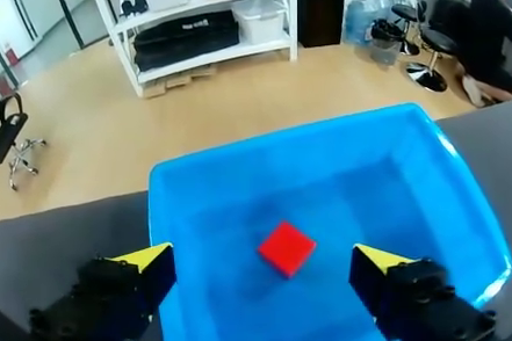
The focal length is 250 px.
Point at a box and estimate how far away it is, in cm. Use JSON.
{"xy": [229, 179], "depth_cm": 17.8}
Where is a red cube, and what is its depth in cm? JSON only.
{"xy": [286, 248], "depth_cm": 15.8}
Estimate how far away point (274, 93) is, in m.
1.38
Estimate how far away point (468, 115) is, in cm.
26.4
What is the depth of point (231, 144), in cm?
16.2
